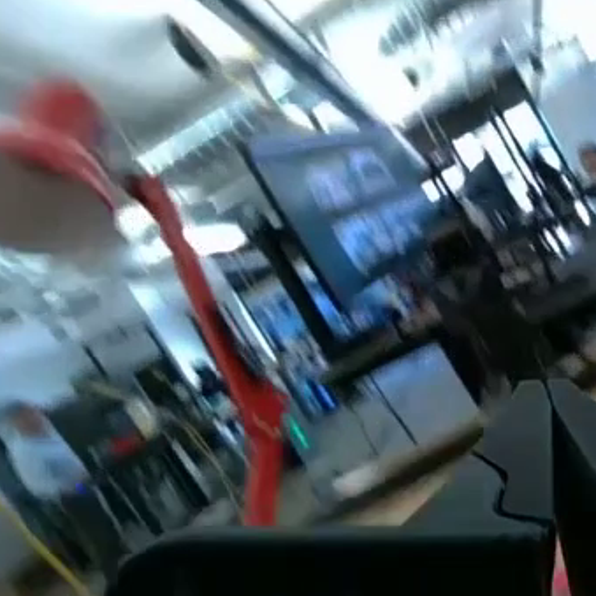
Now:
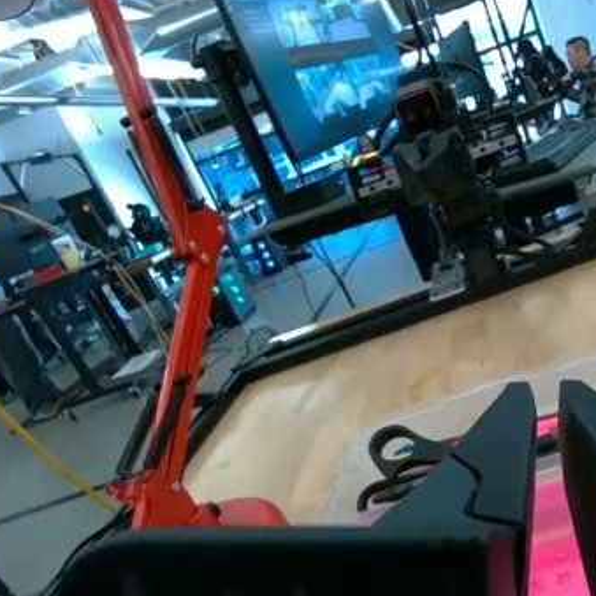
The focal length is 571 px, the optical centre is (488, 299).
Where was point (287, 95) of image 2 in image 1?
[326, 249]
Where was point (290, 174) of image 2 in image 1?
[339, 321]
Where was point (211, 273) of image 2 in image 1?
[279, 441]
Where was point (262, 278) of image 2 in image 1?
[323, 418]
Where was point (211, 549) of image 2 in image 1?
on the gripper
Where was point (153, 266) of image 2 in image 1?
[219, 419]
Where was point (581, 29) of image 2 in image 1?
[590, 135]
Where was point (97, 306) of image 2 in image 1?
[169, 466]
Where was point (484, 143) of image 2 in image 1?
[514, 271]
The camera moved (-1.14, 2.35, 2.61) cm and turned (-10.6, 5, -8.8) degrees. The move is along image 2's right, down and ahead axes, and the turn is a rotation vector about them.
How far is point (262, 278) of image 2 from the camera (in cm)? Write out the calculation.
Same point in image 1: (323, 418)
Lens distortion: small
Without the rotation = (323, 418) rotated by (10.6, -5, 8.8) degrees = (262, 282)
Disparity in y = 282 − 278 = 4 px, too small to triangulate
Depth ≈ 476.8 cm
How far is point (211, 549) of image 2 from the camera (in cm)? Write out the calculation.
Same point in image 1: it moves with the camera, so can't triangulate
Depth ≈ 3.5 cm
